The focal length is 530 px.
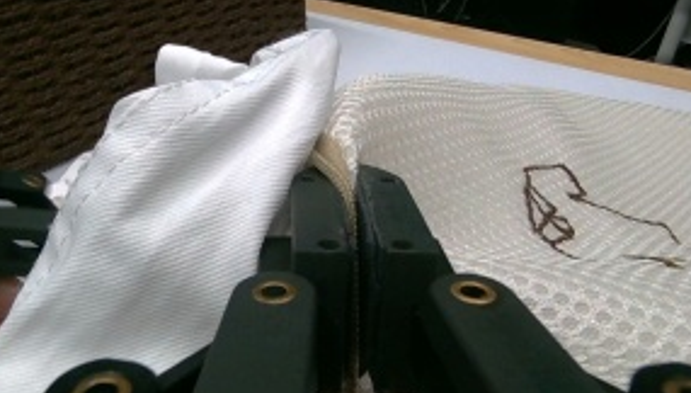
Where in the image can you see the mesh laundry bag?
[563,217]

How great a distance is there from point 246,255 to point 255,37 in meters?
0.35

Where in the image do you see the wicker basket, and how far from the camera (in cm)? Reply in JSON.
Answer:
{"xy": [86, 8], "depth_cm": 30.3}

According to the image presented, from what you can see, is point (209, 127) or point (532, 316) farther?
point (209, 127)

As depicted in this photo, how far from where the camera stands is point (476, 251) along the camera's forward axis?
0.23 metres

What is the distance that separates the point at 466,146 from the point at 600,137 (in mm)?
86

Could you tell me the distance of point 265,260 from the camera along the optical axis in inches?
3.46

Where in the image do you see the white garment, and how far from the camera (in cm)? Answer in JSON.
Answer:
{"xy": [185, 217], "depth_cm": 10.8}

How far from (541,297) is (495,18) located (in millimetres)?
1681

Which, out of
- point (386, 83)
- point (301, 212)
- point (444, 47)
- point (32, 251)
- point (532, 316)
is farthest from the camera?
point (444, 47)

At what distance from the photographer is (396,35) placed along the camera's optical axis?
0.49 meters

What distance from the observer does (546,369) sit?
59 mm

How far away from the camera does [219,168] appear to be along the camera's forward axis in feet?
0.39

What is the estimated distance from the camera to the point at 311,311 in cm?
6.8

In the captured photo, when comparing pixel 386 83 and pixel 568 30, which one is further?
pixel 568 30

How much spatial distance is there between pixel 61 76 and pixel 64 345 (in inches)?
9.84

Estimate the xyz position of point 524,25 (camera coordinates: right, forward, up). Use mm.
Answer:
(537, 1634, 517)

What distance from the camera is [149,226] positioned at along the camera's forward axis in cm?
10.8

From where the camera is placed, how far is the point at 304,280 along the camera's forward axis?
7.4 centimetres

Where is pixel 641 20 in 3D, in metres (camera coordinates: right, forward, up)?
(0.809, 1.513, 0.484)
